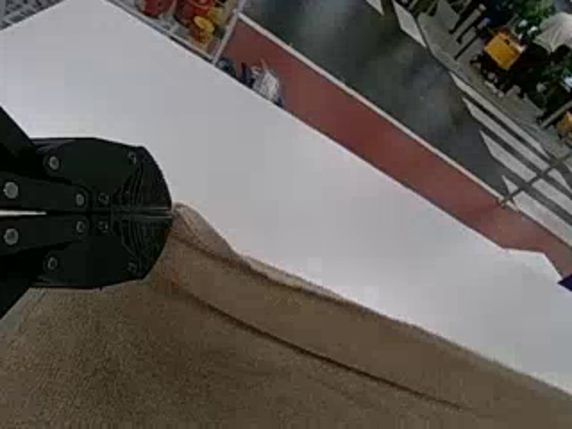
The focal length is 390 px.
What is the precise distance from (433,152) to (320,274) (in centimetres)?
323.7

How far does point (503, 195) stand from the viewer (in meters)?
3.654

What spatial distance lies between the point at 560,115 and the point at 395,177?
538.7 cm

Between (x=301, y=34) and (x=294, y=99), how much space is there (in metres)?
1.188

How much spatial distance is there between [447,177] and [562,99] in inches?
179.83

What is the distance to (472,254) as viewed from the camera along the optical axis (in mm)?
605

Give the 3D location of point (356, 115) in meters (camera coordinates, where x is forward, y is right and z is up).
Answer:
(2.888, 0.532, 0.747)

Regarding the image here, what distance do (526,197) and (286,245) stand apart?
449.8 cm

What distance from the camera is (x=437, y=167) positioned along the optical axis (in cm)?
314.4

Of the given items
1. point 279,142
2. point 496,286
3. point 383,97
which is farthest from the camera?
point 383,97

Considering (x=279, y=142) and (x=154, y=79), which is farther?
(x=279, y=142)

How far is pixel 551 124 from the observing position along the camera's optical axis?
6288 mm

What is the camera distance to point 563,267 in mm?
3344

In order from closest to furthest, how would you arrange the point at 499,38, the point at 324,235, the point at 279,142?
the point at 324,235
the point at 279,142
the point at 499,38

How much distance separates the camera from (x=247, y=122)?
0.487m

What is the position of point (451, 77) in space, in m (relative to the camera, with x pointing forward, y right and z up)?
(5.826, 2.545, 2.108)

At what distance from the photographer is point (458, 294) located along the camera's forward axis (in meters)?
0.510

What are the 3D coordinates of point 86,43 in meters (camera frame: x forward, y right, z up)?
(0.413, -0.210, 0.181)

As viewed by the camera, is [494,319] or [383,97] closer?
[494,319]

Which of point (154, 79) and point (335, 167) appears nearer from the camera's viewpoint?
point (154, 79)

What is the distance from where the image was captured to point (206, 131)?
1.410 feet

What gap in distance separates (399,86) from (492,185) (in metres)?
1.368

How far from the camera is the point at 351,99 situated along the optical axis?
303.4cm
